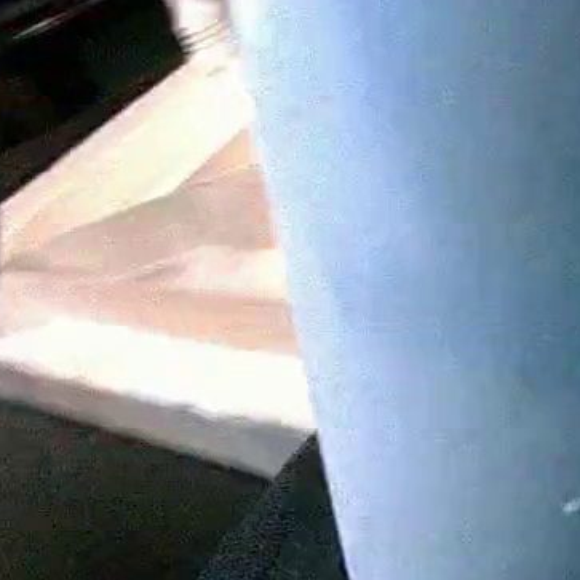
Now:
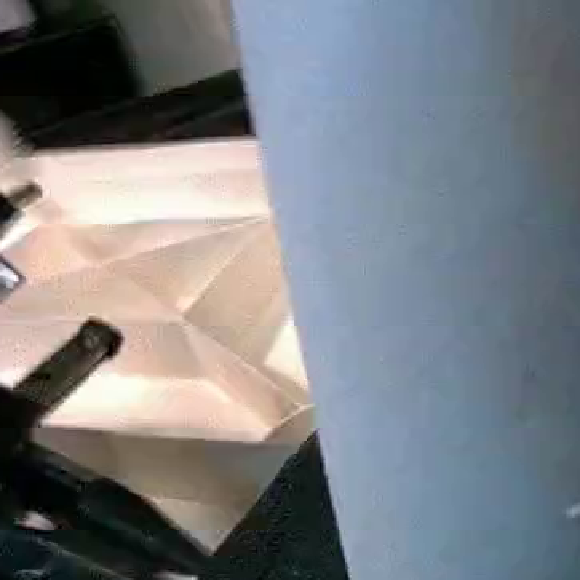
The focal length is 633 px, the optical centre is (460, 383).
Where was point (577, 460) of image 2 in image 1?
moved
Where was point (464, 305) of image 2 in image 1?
moved
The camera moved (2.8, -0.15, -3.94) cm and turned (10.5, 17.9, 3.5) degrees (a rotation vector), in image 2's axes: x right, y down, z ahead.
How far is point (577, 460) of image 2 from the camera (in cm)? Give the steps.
Same point in image 1: it moved, so can't triangulate
Estimated depth ~ 5.0 cm
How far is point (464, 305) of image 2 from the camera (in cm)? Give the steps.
Same point in image 1: it moved, so can't triangulate
Estimated depth ~ 4.4 cm
